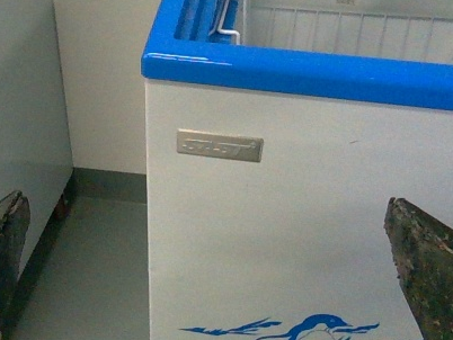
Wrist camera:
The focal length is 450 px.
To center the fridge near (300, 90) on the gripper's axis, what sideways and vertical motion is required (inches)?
right: 3.5, down: 3.1

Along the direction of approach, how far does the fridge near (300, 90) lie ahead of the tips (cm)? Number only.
21.5

